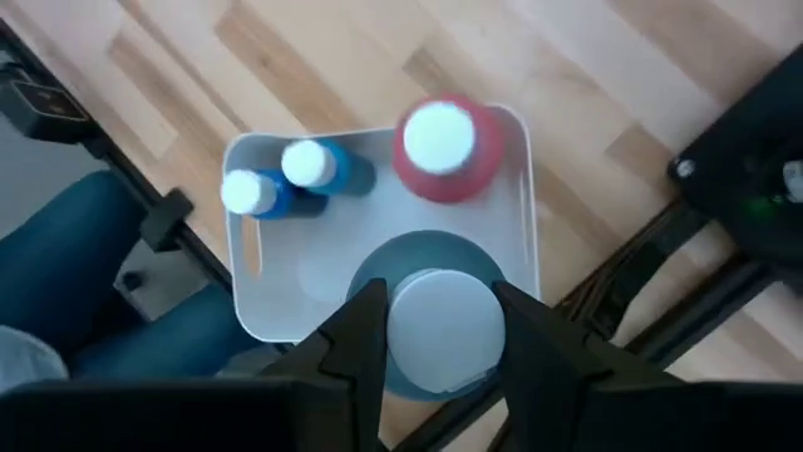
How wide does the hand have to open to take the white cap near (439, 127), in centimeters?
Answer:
3 centimeters
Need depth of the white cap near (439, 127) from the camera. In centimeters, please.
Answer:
15 centimeters
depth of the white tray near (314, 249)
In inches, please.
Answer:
14 inches
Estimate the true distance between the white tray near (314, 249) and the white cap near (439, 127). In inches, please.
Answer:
9 inches
